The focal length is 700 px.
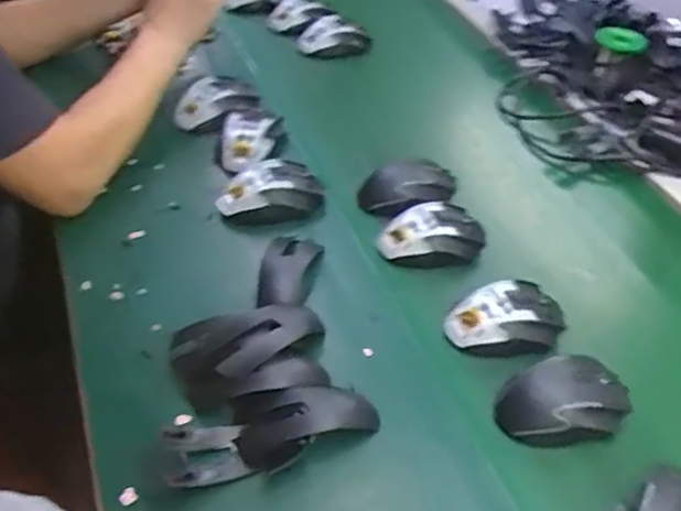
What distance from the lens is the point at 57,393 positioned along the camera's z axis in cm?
84.4

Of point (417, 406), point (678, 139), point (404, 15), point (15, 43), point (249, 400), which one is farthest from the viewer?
point (404, 15)

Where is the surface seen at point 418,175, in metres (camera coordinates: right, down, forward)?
(0.091, -0.093, 0.813)

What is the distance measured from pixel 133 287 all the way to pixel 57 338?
145mm

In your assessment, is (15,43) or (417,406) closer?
(417,406)

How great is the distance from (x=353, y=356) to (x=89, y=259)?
0.963 ft

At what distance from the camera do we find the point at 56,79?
1.031m

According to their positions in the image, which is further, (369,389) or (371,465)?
(369,389)

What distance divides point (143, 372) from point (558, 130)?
24.64 inches

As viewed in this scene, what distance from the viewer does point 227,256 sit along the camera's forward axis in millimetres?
760

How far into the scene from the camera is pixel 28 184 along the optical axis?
0.710 meters

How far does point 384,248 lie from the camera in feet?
2.515

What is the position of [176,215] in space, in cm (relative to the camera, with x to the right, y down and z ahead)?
(-18.8, -4.6, 80.0)

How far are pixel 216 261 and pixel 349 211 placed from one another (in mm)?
164

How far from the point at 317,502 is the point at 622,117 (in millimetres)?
635

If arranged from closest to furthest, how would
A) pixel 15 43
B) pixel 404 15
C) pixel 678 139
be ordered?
pixel 678 139
pixel 15 43
pixel 404 15

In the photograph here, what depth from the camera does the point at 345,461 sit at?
1.905 feet

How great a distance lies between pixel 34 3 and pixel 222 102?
27.0cm

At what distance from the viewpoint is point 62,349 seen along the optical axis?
0.785m

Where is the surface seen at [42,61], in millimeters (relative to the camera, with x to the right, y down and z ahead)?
(-421, -274, 984)

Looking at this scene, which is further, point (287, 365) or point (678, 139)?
point (678, 139)

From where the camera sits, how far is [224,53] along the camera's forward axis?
108.4 cm

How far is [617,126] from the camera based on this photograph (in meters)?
0.904
